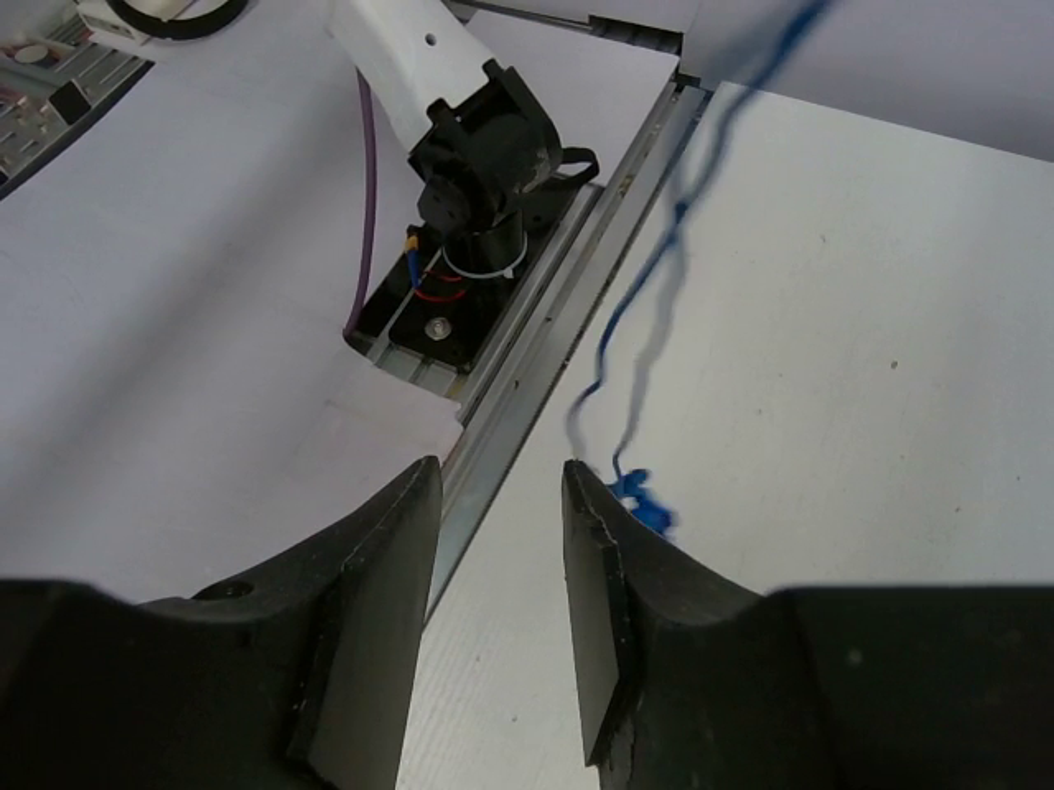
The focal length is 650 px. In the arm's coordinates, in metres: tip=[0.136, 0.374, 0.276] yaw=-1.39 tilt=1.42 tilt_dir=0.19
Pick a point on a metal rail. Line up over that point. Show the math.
Metal rail: at (519, 394)
Going straight down, the gripper lands at: (525, 658)
Offset right in the picture ≈ -0.006 m
Offset up in the picture ≈ 0.177 m
Picture right, in the arm's axes = (cos(yaw), sin(yaw)) = (cos(-1.39), sin(-1.39)) = (0.180, -0.984)
Picture up, in the arm's axes = (-sin(yaw), cos(yaw)) = (0.984, 0.180)
Move = offset right × picture right + offset up × picture up = -0.006 × (0.180, -0.984) + 0.177 × (0.984, 0.180) = (0.173, 0.038) m
Goal = tip + move = (0.136, 0.374) + (0.173, 0.038) = (0.309, 0.412) m
Distance to move = √(0.173² + 0.038²) = 0.177 m
Lined up already (within 0.02 m)? 0.177 ≥ 0.02, so no
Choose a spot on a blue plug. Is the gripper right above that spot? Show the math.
Blue plug: at (643, 499)
Going straight down, the gripper lands at: (525, 658)
Offset right in the picture ≈ 0.073 m
Offset up in the picture ≈ 0.094 m
Picture right, in the arm's axes = (cos(yaw), sin(yaw)) = (cos(-1.39), sin(-1.39)) = (0.180, -0.984)
Picture up, in the arm's axes = (-sin(yaw), cos(yaw)) = (0.984, 0.180)
Move = offset right × picture right + offset up × picture up = 0.073 × (0.180, -0.984) + 0.094 × (0.984, 0.180) = (0.106, -0.055) m
Goal = tip + move = (0.136, 0.374) + (0.106, -0.055) = (0.242, 0.319) m
Distance to move = √(0.106² + (-0.055)²) = 0.119 m
Lined up (within 0.02 m)? 0.119 ≥ 0.02, so no
